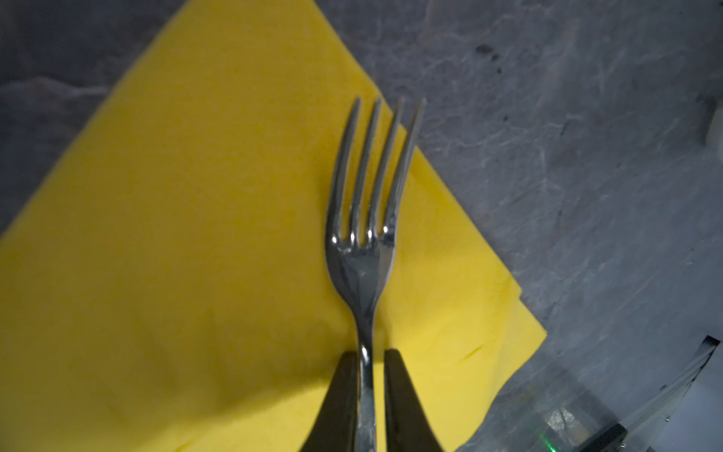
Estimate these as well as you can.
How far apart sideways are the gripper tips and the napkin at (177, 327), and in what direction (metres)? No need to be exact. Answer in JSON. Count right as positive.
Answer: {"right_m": -0.05}
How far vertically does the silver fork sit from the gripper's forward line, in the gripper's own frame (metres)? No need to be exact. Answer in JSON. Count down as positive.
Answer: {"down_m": -0.04}
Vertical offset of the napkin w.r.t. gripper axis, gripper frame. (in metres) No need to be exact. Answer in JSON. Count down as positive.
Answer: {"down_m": -0.04}
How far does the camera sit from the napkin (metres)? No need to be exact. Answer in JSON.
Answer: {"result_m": 0.07}
